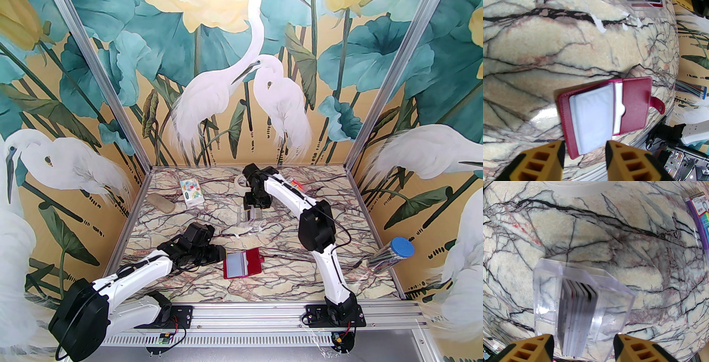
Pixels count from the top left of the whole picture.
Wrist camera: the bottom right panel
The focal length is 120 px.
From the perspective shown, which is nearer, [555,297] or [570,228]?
[570,228]

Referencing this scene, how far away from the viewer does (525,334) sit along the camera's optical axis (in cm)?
20.0

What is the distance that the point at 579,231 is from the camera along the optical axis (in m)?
0.146

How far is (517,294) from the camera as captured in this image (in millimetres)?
178

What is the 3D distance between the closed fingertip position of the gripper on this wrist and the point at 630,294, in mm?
92

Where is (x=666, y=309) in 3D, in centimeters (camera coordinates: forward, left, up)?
(15.5, -13.7, -6.2)

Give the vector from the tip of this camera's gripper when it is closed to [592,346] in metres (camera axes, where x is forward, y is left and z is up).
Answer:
(0.095, -0.012, -0.085)

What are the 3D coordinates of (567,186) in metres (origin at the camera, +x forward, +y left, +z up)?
(0.101, 0.019, 0.094)

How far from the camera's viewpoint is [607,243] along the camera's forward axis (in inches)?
5.71

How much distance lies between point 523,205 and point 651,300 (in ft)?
0.811

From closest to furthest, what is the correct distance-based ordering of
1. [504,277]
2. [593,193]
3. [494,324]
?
1. [593,193]
2. [504,277]
3. [494,324]

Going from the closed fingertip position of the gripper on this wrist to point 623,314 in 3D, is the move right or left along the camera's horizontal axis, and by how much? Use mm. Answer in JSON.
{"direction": "right", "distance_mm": 56}

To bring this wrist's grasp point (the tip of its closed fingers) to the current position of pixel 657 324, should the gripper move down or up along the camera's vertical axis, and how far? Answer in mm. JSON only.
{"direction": "down", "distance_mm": 42}

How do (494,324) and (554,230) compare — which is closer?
(554,230)

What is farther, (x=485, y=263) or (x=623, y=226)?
(x=485, y=263)

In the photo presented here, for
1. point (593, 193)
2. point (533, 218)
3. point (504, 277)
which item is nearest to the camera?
point (593, 193)

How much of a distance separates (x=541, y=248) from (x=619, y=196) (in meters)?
0.129

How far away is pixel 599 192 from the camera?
12.6 centimetres

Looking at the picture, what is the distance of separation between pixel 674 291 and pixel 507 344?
1.347 ft

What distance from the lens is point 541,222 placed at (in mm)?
147

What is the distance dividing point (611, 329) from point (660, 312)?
0.089 metres

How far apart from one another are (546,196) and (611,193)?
92mm

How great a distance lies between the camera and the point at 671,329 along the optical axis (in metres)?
0.162

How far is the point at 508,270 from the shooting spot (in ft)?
0.559

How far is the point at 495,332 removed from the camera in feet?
0.735

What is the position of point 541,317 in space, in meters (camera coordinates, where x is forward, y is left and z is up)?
(0.182, 0.075, -0.077)

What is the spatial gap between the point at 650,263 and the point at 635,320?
9.2cm
